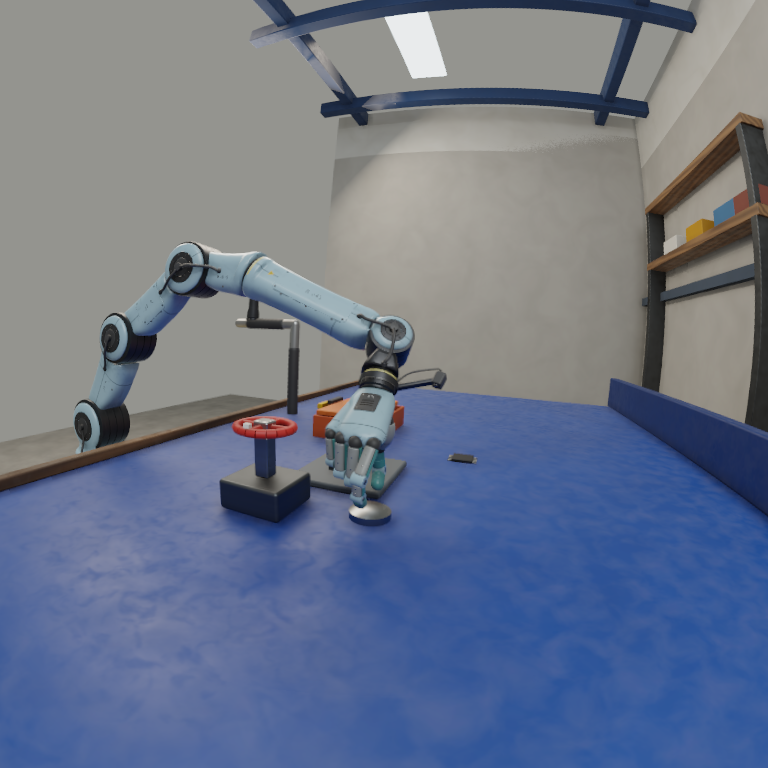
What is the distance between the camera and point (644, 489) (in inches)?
27.67

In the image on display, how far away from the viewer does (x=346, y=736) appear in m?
0.206

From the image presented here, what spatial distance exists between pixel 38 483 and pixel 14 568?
0.974 ft

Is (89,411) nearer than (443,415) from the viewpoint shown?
Yes

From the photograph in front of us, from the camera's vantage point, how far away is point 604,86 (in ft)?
7.980

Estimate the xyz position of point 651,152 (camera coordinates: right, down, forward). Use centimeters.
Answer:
(241.7, -209.2, 258.8)

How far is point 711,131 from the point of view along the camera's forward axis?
1517mm

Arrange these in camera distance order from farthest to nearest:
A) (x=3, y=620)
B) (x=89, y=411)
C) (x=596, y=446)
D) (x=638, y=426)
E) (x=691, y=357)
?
(x=691, y=357) → (x=638, y=426) → (x=596, y=446) → (x=89, y=411) → (x=3, y=620)

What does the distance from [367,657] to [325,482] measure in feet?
1.338

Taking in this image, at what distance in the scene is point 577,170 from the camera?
3.124m

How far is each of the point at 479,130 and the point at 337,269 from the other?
2070 mm

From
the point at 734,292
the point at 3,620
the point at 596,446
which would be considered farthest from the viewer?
the point at 734,292

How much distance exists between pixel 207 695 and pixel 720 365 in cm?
263.7

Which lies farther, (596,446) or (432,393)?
(432,393)

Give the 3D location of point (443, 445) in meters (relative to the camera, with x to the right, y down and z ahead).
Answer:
(0.157, 0.162, 1.032)

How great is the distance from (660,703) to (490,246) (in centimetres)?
370.3

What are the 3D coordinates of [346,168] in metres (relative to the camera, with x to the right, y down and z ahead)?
(-0.399, -2.295, 3.795)

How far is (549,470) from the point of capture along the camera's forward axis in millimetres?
843

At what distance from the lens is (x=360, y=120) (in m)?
3.577

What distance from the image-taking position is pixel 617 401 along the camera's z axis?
66.71 inches

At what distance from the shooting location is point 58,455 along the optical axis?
8.429ft

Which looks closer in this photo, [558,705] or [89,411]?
[558,705]

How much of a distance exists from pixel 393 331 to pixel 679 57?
3271 mm
